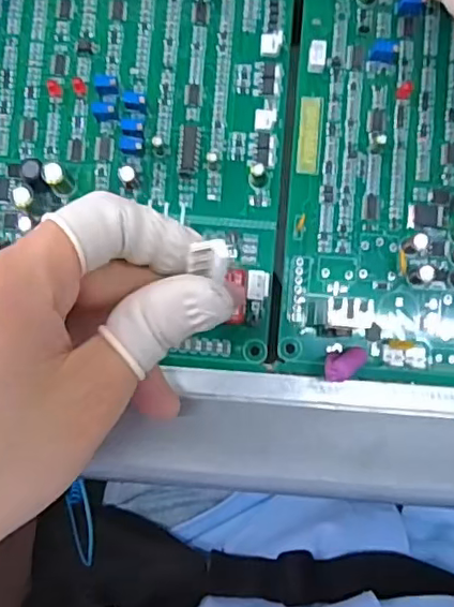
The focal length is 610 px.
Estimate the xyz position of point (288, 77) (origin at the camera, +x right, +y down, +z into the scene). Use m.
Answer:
(0.027, -0.099, 0.268)

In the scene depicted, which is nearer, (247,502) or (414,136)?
(414,136)

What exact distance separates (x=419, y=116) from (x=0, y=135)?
0.600 feet

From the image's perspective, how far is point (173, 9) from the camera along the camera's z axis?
0.268 meters

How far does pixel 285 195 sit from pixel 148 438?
11.7cm

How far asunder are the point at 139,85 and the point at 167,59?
0.056 feet

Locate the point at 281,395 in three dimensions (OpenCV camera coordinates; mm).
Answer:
(22, 38, 252)

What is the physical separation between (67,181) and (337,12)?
14.0 cm

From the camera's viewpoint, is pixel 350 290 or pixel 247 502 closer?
pixel 350 290

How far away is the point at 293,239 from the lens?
10.38 inches

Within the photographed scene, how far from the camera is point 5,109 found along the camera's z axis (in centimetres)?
26.4

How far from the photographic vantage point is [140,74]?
0.266 meters

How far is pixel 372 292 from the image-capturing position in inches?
10.35

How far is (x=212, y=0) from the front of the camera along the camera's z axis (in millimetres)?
269

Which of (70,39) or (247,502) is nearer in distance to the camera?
(70,39)

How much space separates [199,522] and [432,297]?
0.711 ft

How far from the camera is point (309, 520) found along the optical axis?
1.199 ft

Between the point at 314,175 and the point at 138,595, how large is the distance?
0.265 metres

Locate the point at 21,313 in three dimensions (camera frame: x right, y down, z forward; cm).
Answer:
(-5.2, 0.3, 15.0)

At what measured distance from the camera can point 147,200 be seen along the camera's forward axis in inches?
10.38

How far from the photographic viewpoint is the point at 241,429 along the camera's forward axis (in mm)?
248
